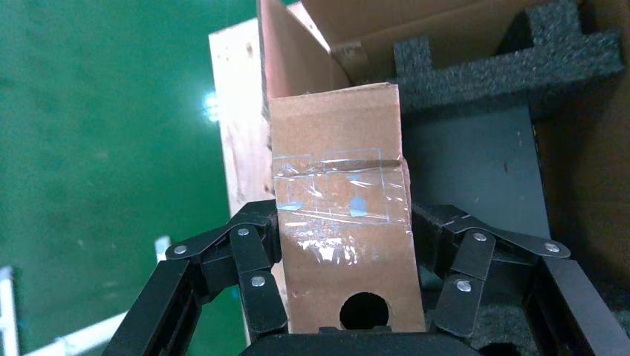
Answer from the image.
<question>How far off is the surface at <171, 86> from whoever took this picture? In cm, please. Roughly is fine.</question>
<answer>roughly 49 centimetres</answer>
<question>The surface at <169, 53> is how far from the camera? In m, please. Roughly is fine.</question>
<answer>roughly 0.49 metres</answer>
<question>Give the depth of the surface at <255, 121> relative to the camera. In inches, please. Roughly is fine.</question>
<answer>roughly 18 inches</answer>
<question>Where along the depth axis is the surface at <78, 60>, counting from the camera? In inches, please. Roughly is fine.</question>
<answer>roughly 22 inches</answer>
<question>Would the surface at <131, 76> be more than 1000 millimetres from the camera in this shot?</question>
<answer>no</answer>
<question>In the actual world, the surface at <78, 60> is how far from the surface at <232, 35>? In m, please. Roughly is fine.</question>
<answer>roughly 0.30 metres</answer>
